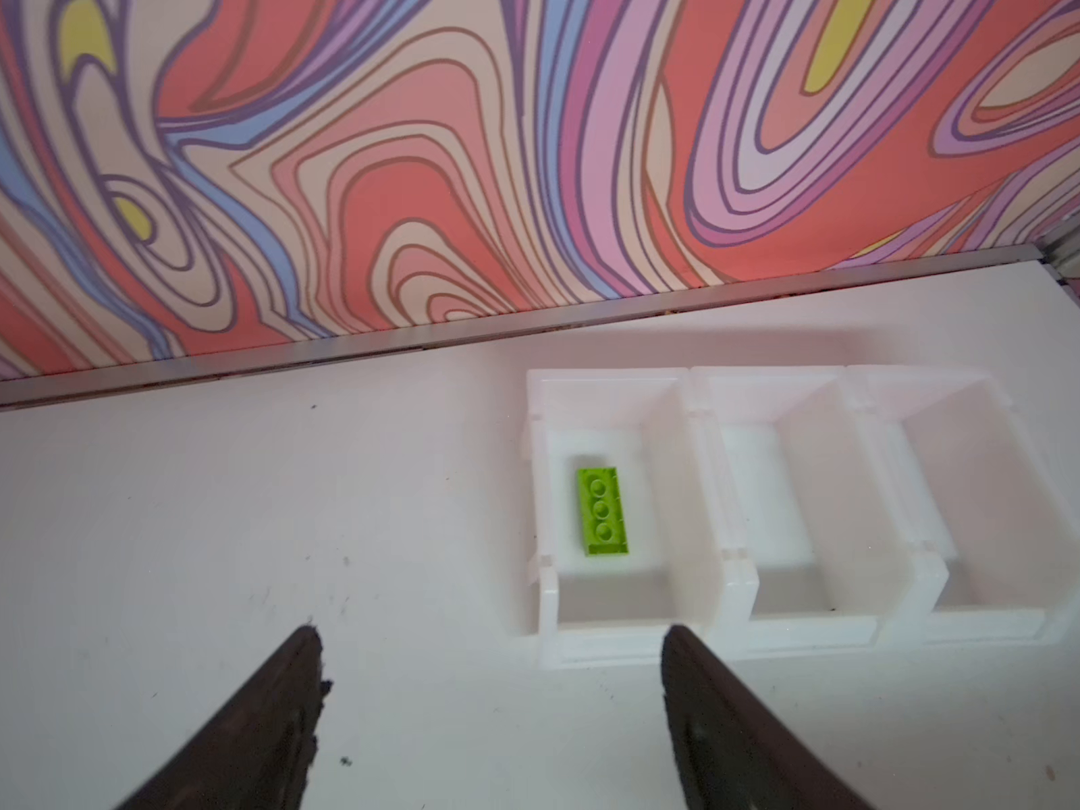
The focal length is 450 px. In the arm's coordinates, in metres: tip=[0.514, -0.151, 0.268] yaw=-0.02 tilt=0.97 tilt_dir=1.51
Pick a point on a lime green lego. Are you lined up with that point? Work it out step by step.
Lime green lego: at (598, 479)
Where the gripper would land if lowered straight down: (466, 664)
Offset right in the picture ≈ 0.103 m
Offset up in the picture ≈ 0.119 m
Picture right, in the arm's axes = (cos(yaw), sin(yaw)) = (cos(-0.02), sin(-0.02)) = (1.000, -0.020)
Picture up, in the arm's axes = (-sin(yaw), cos(yaw)) = (0.020, 1.000)
Move = offset right × picture right + offset up × picture up = 0.103 × (1.000, -0.020) + 0.119 × (0.020, 1.000) = (0.105, 0.117) m
Goal = tip + move = (0.514, -0.151) + (0.105, 0.117) = (0.619, -0.034) m
Distance to move = √(0.105² + 0.117²) = 0.157 m
Lined up (within 0.02 m)? 0.157 ≥ 0.02, so no
